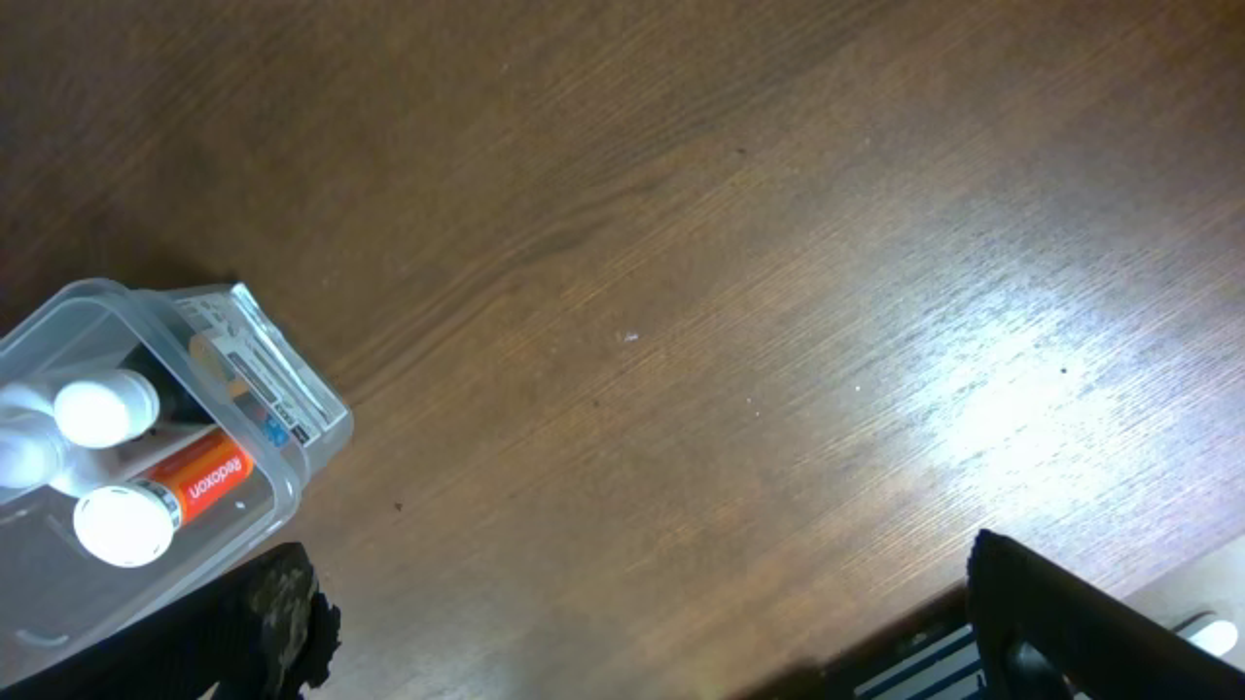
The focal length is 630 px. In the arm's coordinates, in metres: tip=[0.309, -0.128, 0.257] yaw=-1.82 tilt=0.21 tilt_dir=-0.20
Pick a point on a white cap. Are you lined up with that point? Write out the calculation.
White cap: at (106, 409)
Going straight down, the gripper lands at: (624, 307)
Offset right in the image ≈ -0.209 m
Offset up in the image ≈ -0.026 m
Image right, in the arm's axes = (cos(yaw), sin(yaw)) = (cos(-1.82), sin(-1.82)) = (-0.247, -0.969)
Image up, in the arm's axes = (-sin(yaw), cos(yaw)) = (0.969, -0.247)
Move = offset right × image right + offset up × image up = -0.209 × (-0.247, -0.969) + (-0.026) × (0.969, -0.247) = (0.026, 0.209) m
Goal = tip + move = (0.309, -0.128) + (0.026, 0.209) = (0.335, 0.081) m
Length of the move = √(0.026² + 0.209²) = 0.211 m
Lined up (within 0.02 m)? 0.211 ≥ 0.02, so no
